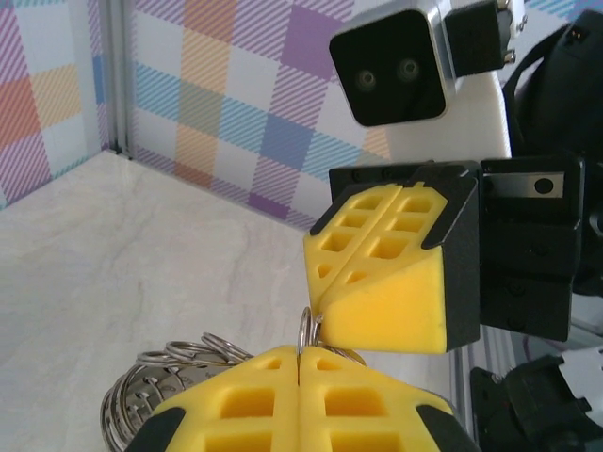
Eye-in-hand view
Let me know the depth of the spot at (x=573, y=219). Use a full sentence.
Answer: Relative to the camera, the spot at (x=573, y=219) sits at a depth of 133mm.
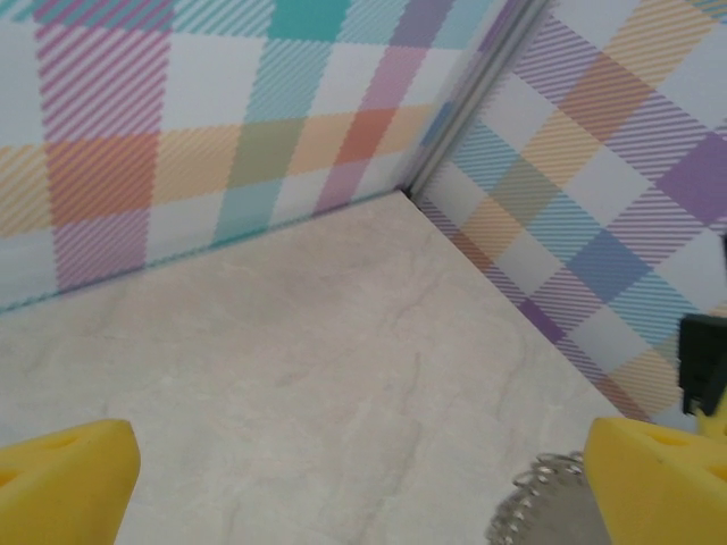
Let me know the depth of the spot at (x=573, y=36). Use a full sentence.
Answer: Relative to the camera, the spot at (x=573, y=36) sits at a depth of 621mm.
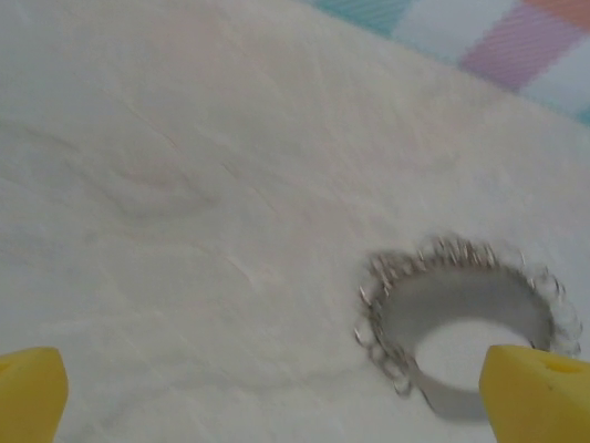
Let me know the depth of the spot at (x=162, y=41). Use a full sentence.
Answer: Relative to the camera, the spot at (x=162, y=41) sits at a depth of 331mm.
